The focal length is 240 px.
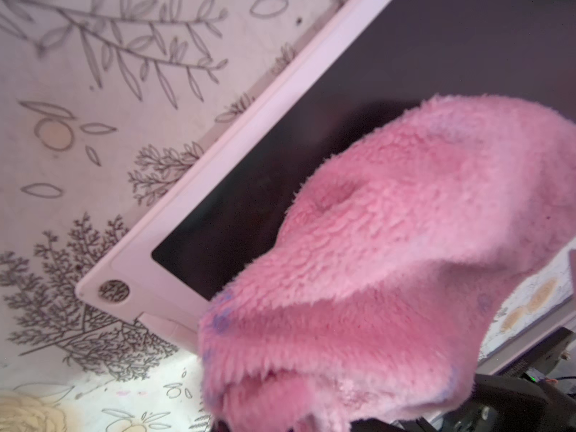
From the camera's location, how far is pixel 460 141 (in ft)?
0.235

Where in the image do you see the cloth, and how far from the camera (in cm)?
(410, 243), 6.8 cm

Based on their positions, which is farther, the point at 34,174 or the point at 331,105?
the point at 331,105

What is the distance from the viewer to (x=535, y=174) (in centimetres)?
8.0

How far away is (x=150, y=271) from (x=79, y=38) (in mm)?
60

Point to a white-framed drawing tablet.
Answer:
(335, 150)

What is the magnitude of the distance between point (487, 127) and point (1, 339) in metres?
0.151

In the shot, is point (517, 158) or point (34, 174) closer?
point (34, 174)

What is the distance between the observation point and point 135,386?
88mm

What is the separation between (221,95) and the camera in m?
0.068

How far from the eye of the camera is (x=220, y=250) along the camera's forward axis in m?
0.082

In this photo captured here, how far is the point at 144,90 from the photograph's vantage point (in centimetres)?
6.0

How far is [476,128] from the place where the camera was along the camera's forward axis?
0.072 m

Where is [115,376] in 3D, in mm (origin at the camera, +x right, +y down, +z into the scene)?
(-65, 56, 82)

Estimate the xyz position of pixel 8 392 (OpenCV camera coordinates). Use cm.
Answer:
(-9.1, 5.4, 6.7)

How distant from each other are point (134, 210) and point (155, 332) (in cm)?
4.2

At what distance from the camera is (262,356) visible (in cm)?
6.1

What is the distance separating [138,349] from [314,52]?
111mm
